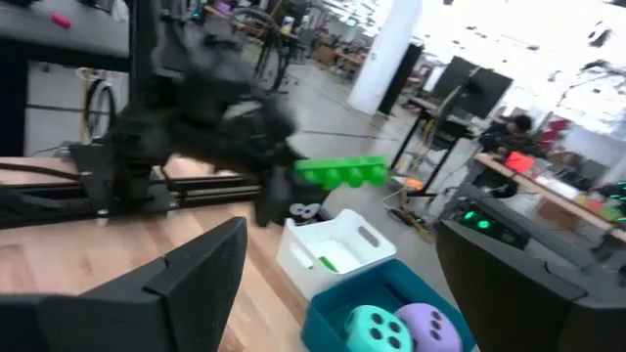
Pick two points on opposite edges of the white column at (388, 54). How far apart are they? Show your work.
Real size ≈ 56.6 cm
Opposite edges: (371, 46), (400, 60)
Apparent size = sqrt((400 - 371)^2 + (60 - 46)^2) = 32 px
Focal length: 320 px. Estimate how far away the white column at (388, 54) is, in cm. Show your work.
Distance = focal length * real size / apparent size = 320 * 56.6 / 32 = 566.0 cm
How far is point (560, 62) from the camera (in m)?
4.557
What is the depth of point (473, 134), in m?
3.333
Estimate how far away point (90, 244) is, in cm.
44.6
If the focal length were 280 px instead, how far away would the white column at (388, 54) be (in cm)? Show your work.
Distance = focal length * real size / apparent size = 280 * 56.6 / 32 = 495.2 cm
